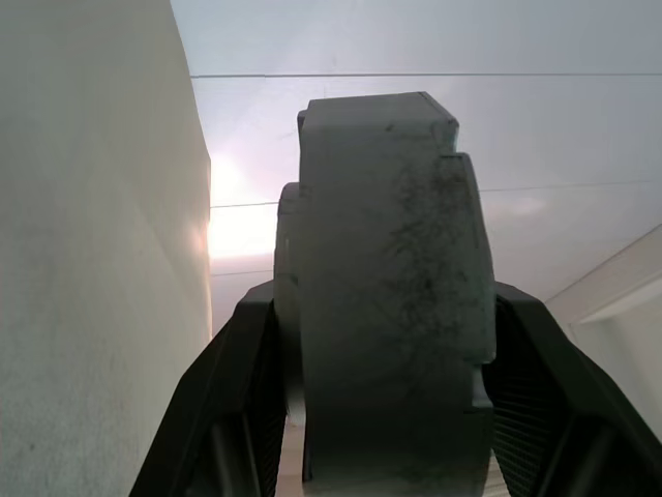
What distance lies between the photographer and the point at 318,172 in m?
0.079

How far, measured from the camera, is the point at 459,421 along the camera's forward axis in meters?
0.065

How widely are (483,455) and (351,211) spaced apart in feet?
0.154

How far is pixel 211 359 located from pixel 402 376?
0.033 m

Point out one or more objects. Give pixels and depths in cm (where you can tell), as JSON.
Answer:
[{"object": "edge-on housing", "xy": [393, 291], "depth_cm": 6.8}, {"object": "lid", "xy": [287, 260]}]

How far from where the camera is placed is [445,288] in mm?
69

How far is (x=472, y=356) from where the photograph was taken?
67mm

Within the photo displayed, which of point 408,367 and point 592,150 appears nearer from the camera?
point 408,367

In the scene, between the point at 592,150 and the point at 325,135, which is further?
the point at 592,150

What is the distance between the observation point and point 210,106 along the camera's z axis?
2.313 feet

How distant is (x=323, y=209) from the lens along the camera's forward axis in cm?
7.4

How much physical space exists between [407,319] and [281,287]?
0.080ft

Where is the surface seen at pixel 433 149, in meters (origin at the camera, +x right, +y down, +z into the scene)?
(0.021, -0.020, 0.081)

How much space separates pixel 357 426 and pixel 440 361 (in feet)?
0.057

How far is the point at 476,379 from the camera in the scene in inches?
2.63

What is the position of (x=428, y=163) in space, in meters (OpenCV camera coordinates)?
(0.019, -0.017, 0.079)

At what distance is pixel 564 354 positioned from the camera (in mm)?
67
